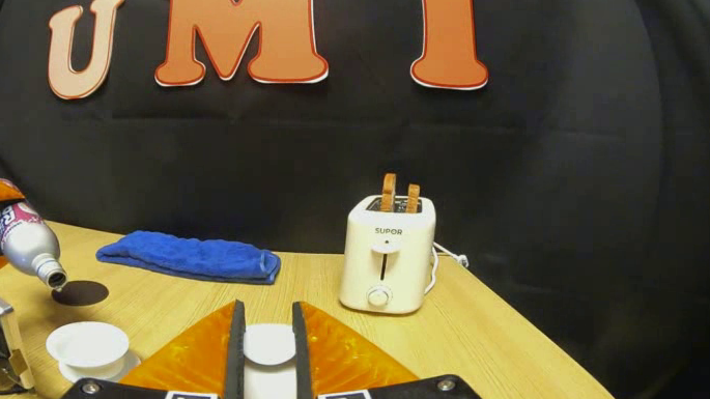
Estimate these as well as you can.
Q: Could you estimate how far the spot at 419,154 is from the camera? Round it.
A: 60 centimetres
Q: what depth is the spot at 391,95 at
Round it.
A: 57 centimetres
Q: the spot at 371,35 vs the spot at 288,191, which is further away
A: the spot at 288,191
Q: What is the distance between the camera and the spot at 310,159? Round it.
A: 62 centimetres
